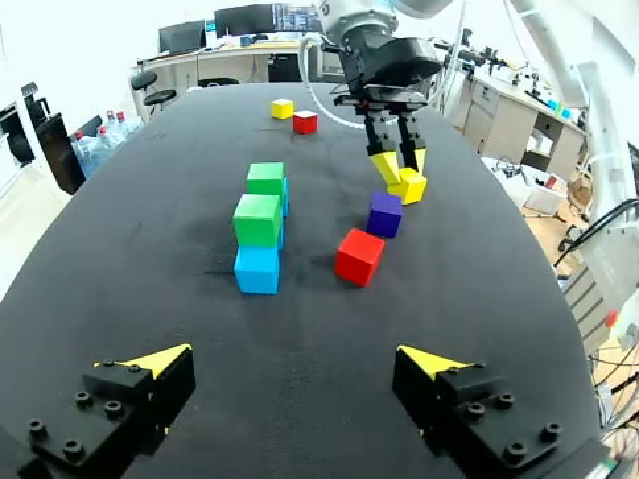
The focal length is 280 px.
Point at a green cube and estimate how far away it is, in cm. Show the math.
Pixel: (258, 217)
Edge pixels: (257, 195), (257, 246)
Size in pixels = 246 − 195 = 51 px
True size ≈ 3.8 cm
Distance from the camera = focal length × true size / size in pixels = 280 × 3.8 / 51 = 20.9 cm
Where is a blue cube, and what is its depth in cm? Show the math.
Pixel: (258, 263)
Edge pixels: (255, 293), (257, 247)
Size in pixels = √((257 − 255)² + (293 − 247)²) = 46 px
True size ≈ 3.7 cm
Distance from the camera = focal length × true size / size in pixels = 280 × 3.7 / 46 = 22.5 cm
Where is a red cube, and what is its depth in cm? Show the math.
Pixel: (361, 250)
Edge pixels: (347, 280), (368, 233)
Size in pixels = √((368 − 347)² + (280 − 233)²) = 51 px
True size ≈ 4.2 cm
Distance from the camera = focal length × true size / size in pixels = 280 × 4.2 / 51 = 23.1 cm
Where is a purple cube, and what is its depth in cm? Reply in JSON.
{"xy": [387, 210], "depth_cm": 24.7}
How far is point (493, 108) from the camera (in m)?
1.331
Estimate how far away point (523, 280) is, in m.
0.221
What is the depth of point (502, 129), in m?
1.380
